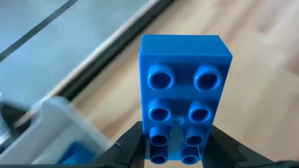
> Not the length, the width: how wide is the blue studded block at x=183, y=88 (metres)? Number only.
0.032
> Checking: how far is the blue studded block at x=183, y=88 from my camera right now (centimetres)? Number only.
7.0
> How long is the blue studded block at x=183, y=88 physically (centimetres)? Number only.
6.4
